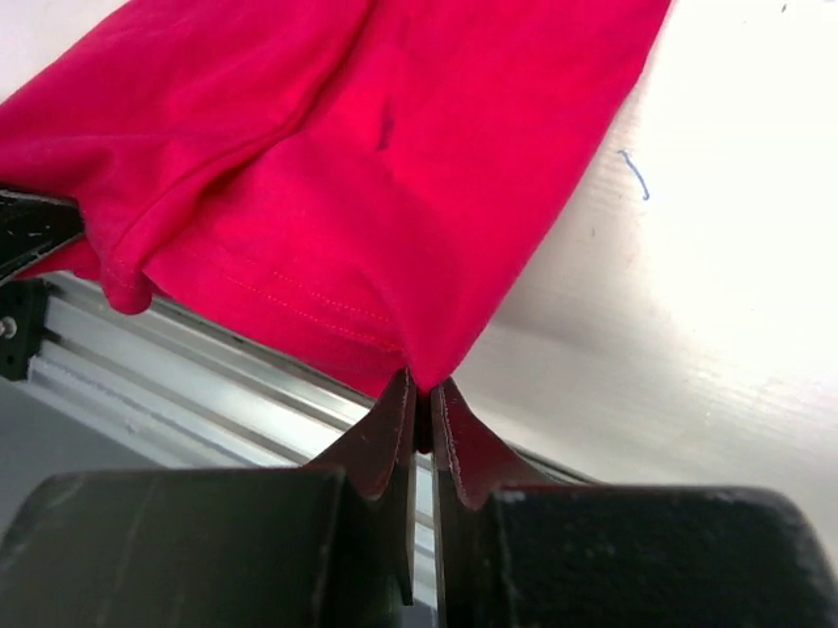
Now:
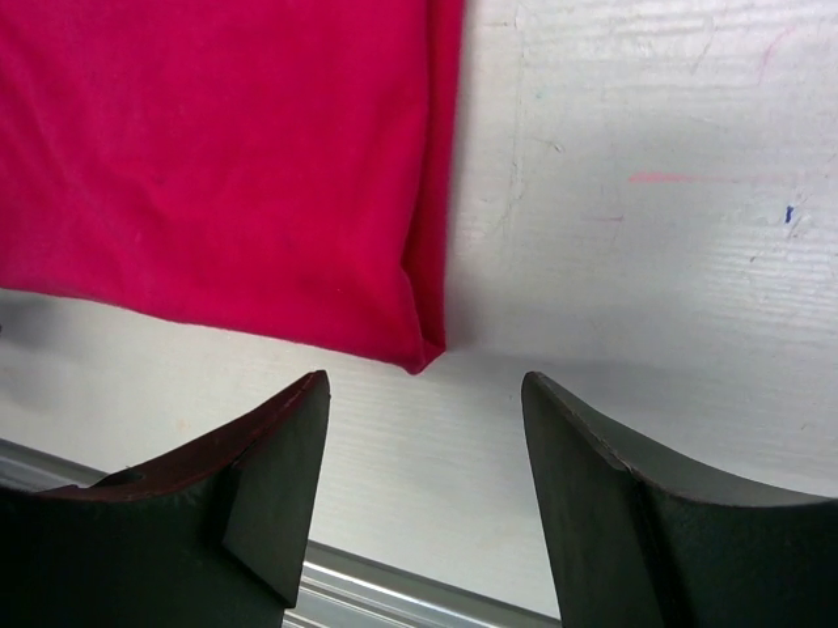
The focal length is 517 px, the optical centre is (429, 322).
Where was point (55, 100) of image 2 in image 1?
out of view
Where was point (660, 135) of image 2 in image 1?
out of view
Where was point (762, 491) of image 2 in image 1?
on the gripper
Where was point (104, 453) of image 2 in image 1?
hidden
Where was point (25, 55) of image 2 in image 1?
out of view
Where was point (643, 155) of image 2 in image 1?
out of view
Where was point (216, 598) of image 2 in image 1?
on the gripper
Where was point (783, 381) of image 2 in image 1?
out of view
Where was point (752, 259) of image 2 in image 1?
out of view
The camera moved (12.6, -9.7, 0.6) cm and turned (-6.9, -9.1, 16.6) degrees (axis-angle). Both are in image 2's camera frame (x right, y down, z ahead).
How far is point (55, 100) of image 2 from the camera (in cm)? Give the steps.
In image 1: out of view, so can't triangulate
Depth by eye ≈ 20.0 cm
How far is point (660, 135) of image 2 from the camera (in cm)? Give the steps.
In image 1: out of view, so can't triangulate
Depth by eye ≈ 13.2 cm
